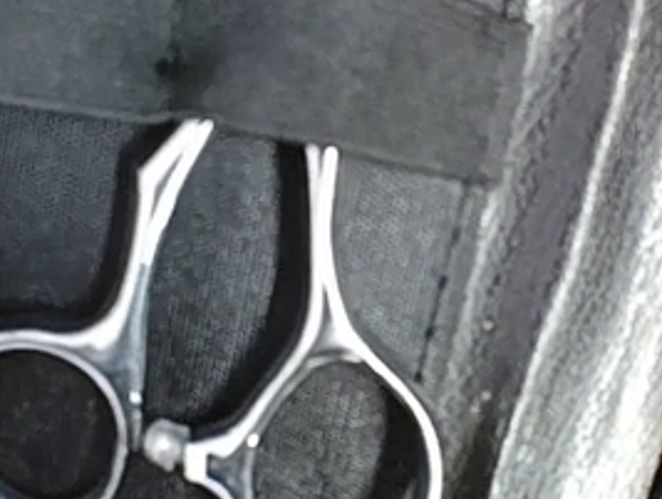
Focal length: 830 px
i need the depth for the point at 92,423
Tell me briefly. Answer: It's 8.9 cm away.
How far away from the viewer does the point at 125,453 sit? Tell me briefly. Answer: About 8.9 cm.
Report the depth value at the point at 569,239. Tell me briefly. Answer: Maybe 9.2 cm.
how far is it the point at 167,470 to the point at 658,373
Tell me briefly. Answer: Around 5.8 cm.
How far away from the viewer does the point at 541,410 sit? Tell me briefly. Answer: It's 9.5 cm away.
Can you estimate how far the point at 92,423 is from the point at 541,410? Tell me briefly. Answer: Best guess: 5.1 cm.
